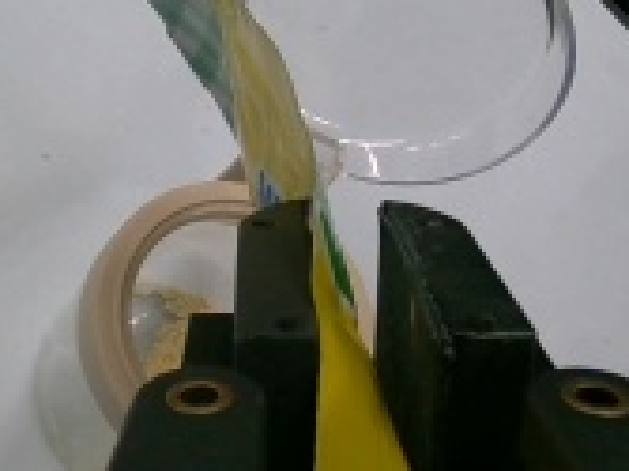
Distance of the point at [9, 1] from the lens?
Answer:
The estimated depth of the point at [9, 1] from the camera is 317 mm.
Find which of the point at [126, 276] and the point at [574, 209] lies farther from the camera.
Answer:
Of the point at [126, 276] and the point at [574, 209], the more remote from the camera is the point at [574, 209].
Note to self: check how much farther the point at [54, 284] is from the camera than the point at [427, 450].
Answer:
Subtracting the depth of the point at [427, 450] from that of the point at [54, 284] gives 202 mm.
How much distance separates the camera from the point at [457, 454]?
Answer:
The point at [457, 454] lies at roughly 83 mm from the camera.
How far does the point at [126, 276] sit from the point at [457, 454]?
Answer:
A straight line from the point at [457, 454] to the point at [126, 276] would be 135 mm long.
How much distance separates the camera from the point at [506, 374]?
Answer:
The depth of the point at [506, 374] is 81 mm.
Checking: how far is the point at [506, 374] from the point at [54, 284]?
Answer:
The actual distance between the point at [506, 374] and the point at [54, 284] is close to 234 mm.
